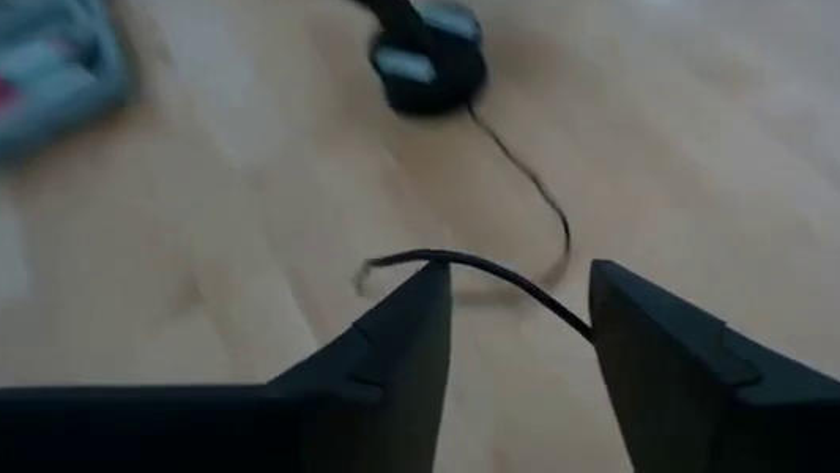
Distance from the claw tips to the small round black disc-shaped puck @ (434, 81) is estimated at 20.7cm.
